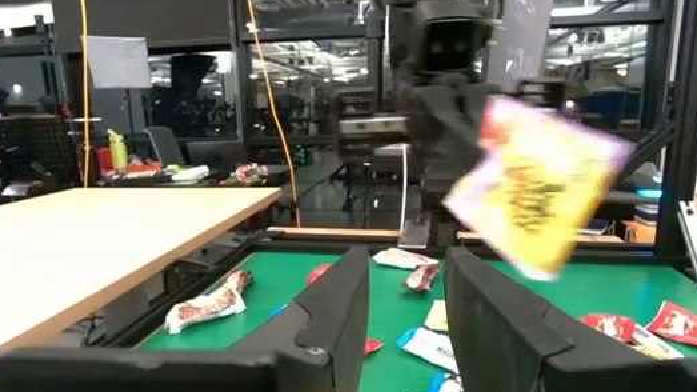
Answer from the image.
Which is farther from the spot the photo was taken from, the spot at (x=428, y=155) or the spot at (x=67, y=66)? The spot at (x=67, y=66)
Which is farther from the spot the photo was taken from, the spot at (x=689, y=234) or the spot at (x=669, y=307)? The spot at (x=689, y=234)
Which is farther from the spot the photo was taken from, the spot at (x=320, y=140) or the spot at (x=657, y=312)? The spot at (x=320, y=140)
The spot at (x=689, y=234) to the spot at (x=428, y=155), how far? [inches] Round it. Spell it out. Twenty-two inches
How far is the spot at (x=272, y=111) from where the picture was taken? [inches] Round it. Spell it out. One hundred thirty-four inches
